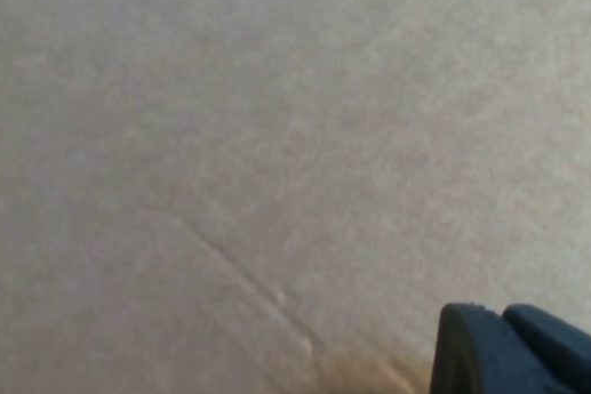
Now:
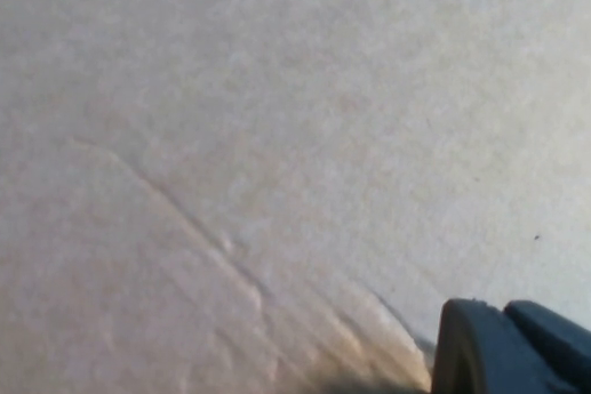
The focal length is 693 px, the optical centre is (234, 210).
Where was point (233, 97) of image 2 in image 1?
[291, 162]
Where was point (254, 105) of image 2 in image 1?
[310, 168]
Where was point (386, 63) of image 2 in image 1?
[446, 120]
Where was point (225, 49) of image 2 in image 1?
[284, 119]
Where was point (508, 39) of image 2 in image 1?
[578, 87]
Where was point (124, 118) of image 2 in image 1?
[188, 186]
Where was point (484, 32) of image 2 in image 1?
[551, 83]
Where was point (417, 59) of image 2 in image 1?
[478, 114]
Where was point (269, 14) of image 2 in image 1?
[327, 84]
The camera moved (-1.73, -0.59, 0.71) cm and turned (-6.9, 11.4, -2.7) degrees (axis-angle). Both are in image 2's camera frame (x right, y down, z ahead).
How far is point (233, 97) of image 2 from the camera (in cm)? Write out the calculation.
Match in image 1: (291, 162)
Lens distortion: small
Without the rotation = (291, 162) rotated by (6.9, -11.4, 2.7) degrees = (157, 76)
Parallax in x = 157 − 233 = -76 px
Pixels from centre = 157 − 234 = -77 px
Depth = (focal length × move right − pixels from centre × move ahead) ÷ parallax = (693 × (-1.73) − (-77) × 0.71) ÷ (-76) = (-1198.89 − (-54.67)) ÷ (-76) = -1144.22 ÷ (-76) = 15.1 cm
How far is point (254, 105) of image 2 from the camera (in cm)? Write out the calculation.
Match in image 1: (310, 168)
Lens distortion: small
Without the rotation = (310, 168) rotated by (6.9, -11.4, 2.7) degrees = (176, 84)
Parallax in x = 176 − 254 = -78 px
Pixels from centre = 176 − 234 = -58 px
Depth = (focal length × move right − pixels from centre × move ahead) ÷ parallax = (693 × (-1.73) − (-58) × 0.71) ÷ (-78) = (-1198.89 − (-41.18)) ÷ (-78) = -1157.71 ÷ (-78) = 14.8 cm
